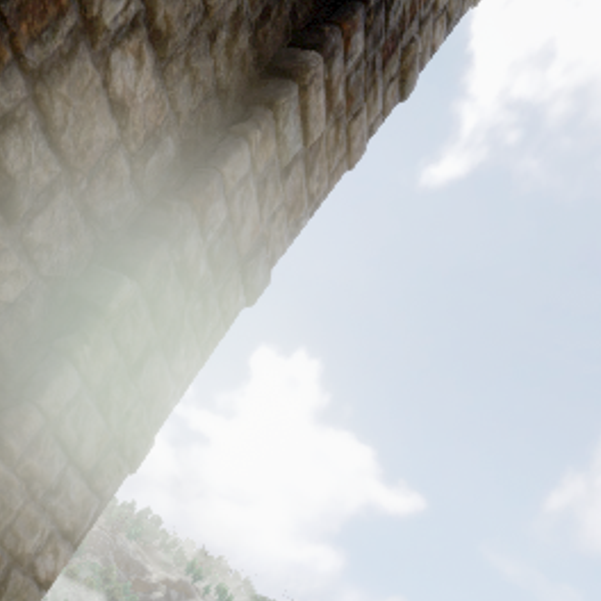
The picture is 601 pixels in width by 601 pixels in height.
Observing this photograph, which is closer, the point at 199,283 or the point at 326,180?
the point at 199,283

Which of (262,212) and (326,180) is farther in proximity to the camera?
(326,180)

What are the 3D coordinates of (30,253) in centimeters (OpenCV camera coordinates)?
(-147, -24, 385)

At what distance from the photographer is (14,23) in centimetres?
341

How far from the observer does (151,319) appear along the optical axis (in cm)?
460

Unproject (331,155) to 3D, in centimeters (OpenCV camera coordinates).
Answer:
(21, -114, 632)

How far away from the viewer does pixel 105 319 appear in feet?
13.6

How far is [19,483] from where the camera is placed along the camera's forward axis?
12.5ft

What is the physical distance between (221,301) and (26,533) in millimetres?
2212

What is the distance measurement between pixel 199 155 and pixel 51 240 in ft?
4.48

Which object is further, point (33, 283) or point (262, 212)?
point (262, 212)

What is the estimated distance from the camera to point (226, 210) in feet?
16.7

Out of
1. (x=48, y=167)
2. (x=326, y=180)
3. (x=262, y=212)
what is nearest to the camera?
(x=48, y=167)

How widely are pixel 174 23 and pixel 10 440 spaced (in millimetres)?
2583

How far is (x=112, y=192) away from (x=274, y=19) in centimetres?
190

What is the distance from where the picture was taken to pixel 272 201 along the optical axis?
565 centimetres

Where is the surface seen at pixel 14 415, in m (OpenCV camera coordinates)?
(-1.55, 0.62, 3.72)

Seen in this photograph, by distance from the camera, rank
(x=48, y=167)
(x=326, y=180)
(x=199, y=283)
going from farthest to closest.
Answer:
1. (x=326, y=180)
2. (x=199, y=283)
3. (x=48, y=167)

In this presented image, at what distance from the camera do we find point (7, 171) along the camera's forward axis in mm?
3578

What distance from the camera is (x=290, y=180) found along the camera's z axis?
5805 mm

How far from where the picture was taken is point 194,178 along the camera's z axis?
4841mm

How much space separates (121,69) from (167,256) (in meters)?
1.08

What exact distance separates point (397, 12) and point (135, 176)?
10.2 ft
